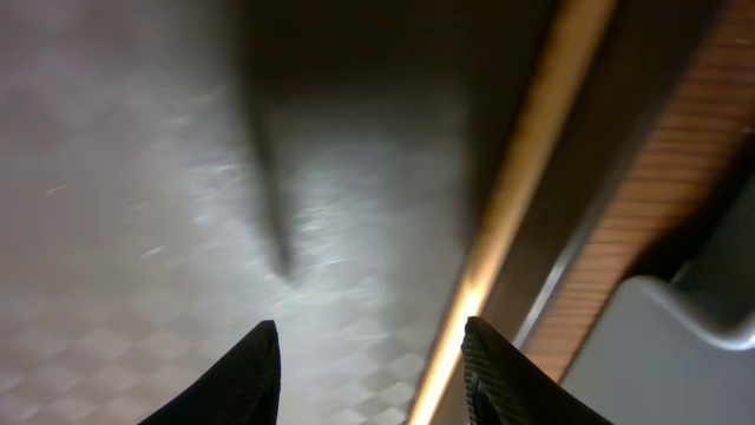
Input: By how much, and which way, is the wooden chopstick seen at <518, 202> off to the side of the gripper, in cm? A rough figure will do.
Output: right 4 centimetres
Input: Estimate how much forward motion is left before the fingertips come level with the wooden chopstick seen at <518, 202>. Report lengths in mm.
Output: ~22 millimetres
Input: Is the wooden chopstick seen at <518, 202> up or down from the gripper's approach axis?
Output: up
